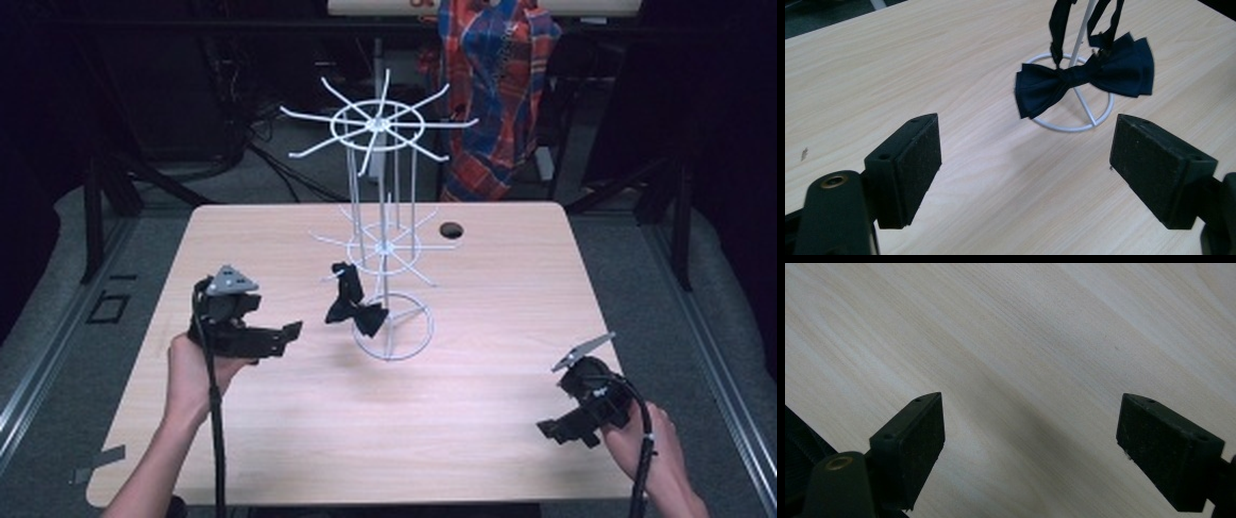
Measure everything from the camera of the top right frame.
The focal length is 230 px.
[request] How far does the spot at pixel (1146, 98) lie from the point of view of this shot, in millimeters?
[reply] 324
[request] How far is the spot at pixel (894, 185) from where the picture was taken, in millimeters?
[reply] 69
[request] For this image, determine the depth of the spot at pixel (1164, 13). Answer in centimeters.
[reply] 42.7
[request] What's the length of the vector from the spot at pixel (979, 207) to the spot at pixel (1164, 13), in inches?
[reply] 18.7
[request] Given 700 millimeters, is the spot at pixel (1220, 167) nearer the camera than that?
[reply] Yes.
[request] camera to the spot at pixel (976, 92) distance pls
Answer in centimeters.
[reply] 31.6
